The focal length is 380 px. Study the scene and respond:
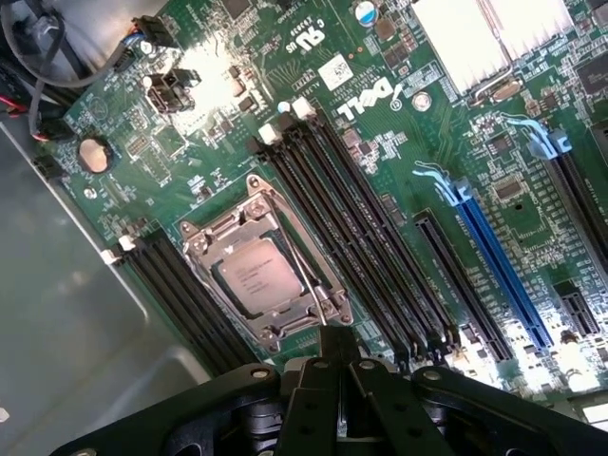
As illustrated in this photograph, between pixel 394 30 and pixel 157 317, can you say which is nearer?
pixel 394 30

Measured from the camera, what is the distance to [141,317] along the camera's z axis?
0.249m

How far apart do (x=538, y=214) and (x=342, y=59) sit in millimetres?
114

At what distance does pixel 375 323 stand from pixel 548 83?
13.9 cm

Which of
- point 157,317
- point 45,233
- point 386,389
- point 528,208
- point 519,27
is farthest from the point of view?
point 157,317

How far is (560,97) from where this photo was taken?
0.498 feet

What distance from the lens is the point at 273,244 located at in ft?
0.675

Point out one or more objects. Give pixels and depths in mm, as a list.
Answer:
- closed cpu cover (313, 295): 210 mm

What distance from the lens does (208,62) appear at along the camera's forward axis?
0.186 m

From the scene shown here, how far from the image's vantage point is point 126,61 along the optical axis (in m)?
0.194

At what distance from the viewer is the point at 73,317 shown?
21.3 cm

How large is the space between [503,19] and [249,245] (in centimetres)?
15.4

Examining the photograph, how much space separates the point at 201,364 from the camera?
270 mm

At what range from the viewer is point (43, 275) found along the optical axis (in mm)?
209

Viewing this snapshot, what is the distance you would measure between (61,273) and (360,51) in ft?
0.673

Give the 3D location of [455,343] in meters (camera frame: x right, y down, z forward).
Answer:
(0.079, 0.058, 0.194)

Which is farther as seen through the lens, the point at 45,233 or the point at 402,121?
the point at 45,233

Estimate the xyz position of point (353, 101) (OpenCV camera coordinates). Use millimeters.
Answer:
(24, -61, 174)
